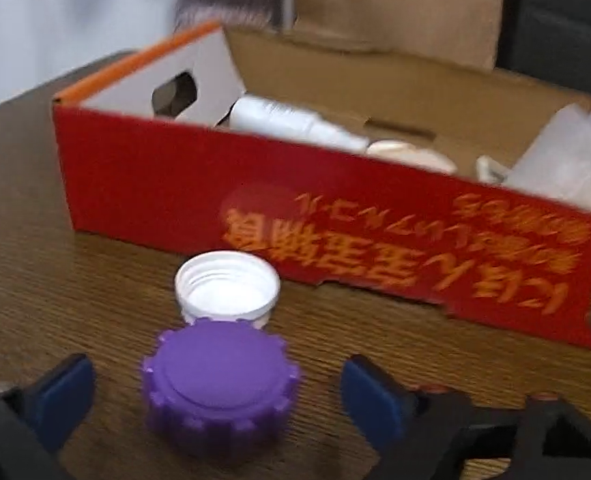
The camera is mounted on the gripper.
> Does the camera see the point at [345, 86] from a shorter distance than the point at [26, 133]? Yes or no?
no
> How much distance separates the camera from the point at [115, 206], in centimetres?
approx. 23.1 centimeters
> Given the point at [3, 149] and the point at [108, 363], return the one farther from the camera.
the point at [3, 149]
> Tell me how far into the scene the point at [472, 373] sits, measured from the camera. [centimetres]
approx. 19.8 centimeters
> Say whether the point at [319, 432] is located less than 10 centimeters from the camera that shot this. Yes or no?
no
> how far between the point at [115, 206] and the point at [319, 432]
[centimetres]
approx. 14.1 centimeters
